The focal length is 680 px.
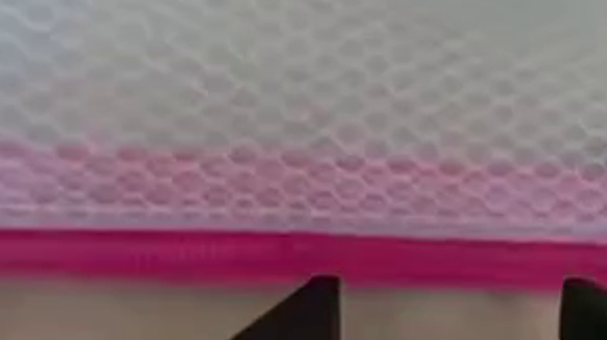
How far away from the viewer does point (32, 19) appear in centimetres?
12.2

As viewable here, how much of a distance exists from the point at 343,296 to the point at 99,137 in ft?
0.159

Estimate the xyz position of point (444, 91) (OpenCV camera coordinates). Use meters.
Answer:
(0.025, -0.014, 0.121)

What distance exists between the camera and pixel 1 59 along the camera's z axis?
0.120 metres

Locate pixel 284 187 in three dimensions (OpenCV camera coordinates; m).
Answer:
(-0.003, 0.003, 0.117)

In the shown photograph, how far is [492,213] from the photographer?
116mm

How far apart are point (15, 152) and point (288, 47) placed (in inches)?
1.89

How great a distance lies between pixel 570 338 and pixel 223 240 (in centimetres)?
5.7

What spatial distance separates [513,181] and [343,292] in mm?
36

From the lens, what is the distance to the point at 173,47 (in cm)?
12.2

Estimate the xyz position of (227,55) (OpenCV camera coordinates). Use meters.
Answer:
(-0.013, -0.020, 0.122)

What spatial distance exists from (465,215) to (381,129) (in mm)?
21

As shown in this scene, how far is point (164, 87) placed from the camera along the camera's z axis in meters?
0.120

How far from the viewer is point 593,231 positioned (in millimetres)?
115

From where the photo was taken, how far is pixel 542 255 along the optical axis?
0.376ft

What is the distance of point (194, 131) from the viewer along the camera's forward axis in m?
0.119

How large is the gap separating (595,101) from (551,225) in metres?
0.026

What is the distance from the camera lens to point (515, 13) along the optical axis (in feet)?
0.411
